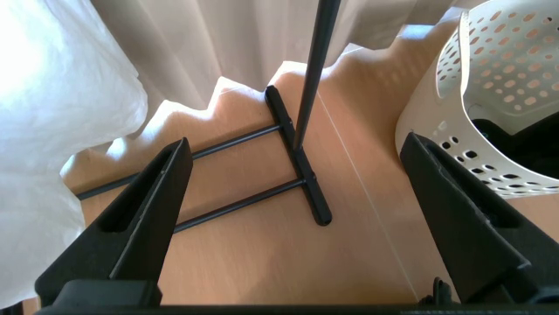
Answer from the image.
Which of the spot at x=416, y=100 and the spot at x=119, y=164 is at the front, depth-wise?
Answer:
the spot at x=416, y=100
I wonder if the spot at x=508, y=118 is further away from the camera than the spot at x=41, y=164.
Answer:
yep
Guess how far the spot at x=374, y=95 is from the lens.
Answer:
~873 mm
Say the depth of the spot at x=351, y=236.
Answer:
~731 mm
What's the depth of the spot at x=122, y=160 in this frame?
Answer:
~812 mm
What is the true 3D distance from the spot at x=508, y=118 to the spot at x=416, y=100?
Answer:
~358 mm
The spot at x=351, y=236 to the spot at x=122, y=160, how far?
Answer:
~668 mm
